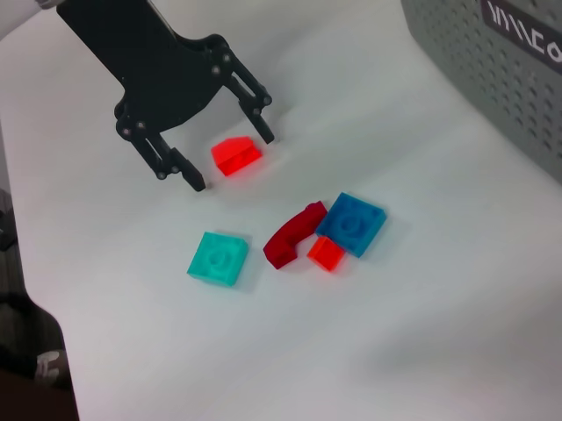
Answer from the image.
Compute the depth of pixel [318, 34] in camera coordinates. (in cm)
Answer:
~43.5 centimeters
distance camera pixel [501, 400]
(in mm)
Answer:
~257 millimeters
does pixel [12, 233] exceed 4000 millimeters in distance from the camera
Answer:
no
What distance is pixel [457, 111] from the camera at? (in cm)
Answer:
~34.5 centimeters
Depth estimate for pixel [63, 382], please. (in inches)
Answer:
~52.2 inches
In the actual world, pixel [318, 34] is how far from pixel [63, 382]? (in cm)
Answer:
~120.2 centimeters
